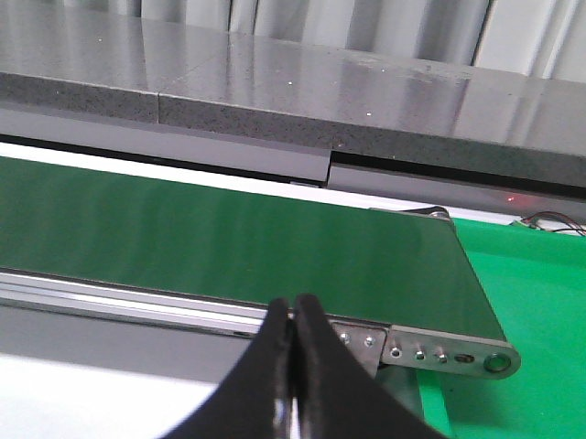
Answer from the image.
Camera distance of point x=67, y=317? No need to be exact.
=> 14 inches.
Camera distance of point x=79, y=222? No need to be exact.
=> 13 inches.
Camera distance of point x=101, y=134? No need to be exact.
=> 23 inches.
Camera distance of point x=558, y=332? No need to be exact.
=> 16 inches.
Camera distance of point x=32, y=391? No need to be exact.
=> 11 inches.
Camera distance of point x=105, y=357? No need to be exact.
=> 12 inches.
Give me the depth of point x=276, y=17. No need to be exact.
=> 43 inches.
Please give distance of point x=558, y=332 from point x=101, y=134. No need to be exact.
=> 22 inches.
